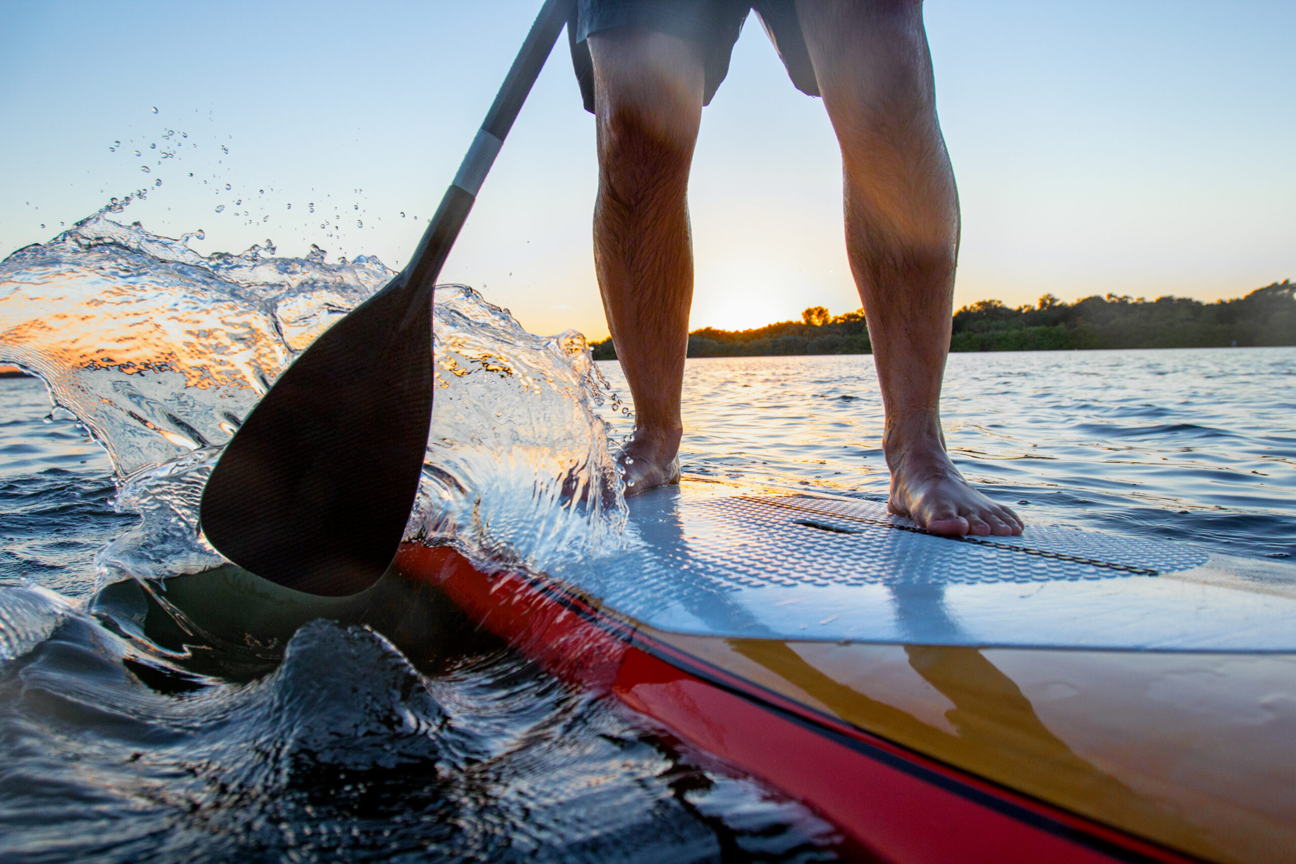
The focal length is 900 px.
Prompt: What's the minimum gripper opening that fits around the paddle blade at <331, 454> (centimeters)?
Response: 20.5

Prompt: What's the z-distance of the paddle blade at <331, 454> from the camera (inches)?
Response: 40.2

